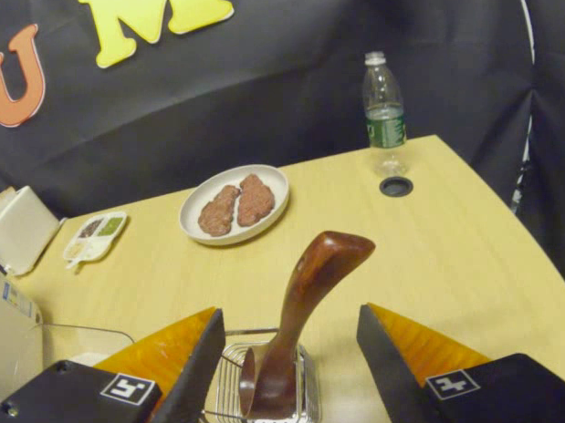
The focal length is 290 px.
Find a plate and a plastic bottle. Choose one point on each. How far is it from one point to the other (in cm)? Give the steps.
Plate: pixel (232, 177), depth ≈ 55.6 cm
Plastic bottle: pixel (381, 90), depth ≈ 36.8 cm
Difference in the image plane ≈ 26.6 cm
Depth difference = 55.6 − 36.8 = 18.8 cm
Total distance = √(difference in the image plane² + depth difference²) = √(26.6² + 18.8²) = 32.6 cm
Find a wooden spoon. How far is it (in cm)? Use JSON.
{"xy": [268, 380], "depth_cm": 15.1}
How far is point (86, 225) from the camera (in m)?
0.588
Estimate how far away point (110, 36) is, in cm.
49.9
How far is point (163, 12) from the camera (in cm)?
48.3
